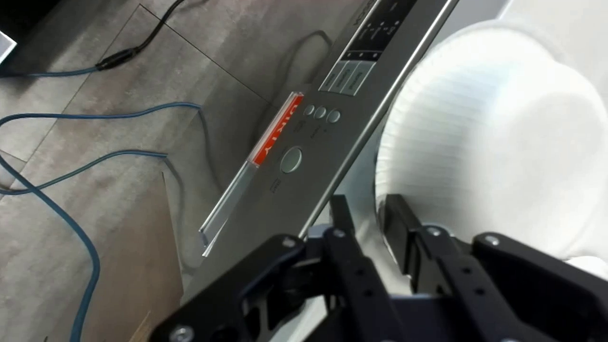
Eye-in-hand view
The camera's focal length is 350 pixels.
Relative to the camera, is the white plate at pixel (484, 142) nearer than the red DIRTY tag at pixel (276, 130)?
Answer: Yes.
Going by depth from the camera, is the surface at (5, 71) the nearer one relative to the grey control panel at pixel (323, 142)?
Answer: No.
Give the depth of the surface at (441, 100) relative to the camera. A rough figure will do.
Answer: 16 centimeters or so.
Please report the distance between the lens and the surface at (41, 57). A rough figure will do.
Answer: 78 centimeters.
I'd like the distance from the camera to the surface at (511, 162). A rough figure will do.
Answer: 16 centimeters.
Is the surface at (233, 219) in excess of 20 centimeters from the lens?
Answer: Yes.
